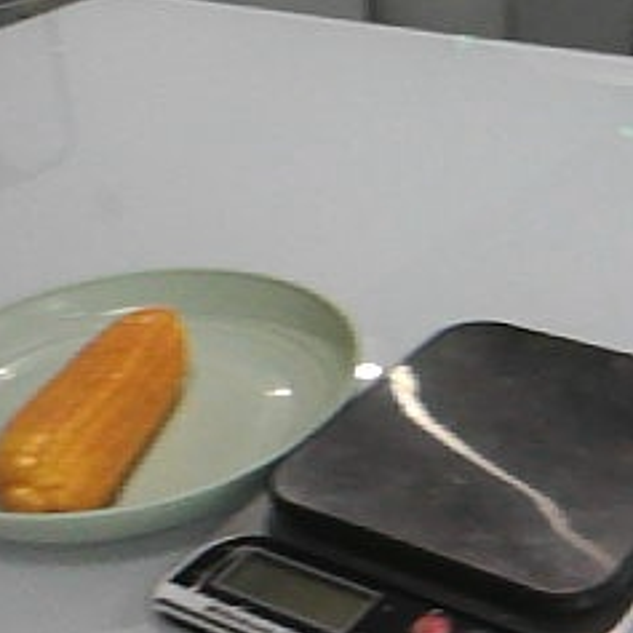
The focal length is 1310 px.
(1) To drag the scale @ (479, 524) toward the middle of the image, which side of it do you hold, right or left?
Solution: Left
(2) Which way should the gripper drift, right or left, to steer clear of the corn?
Solution: Right
(3) Which way should the camera turn, right or left, for the corn to still be visible after whatever is at the centre of the current view has left the frame?
Solution: Left
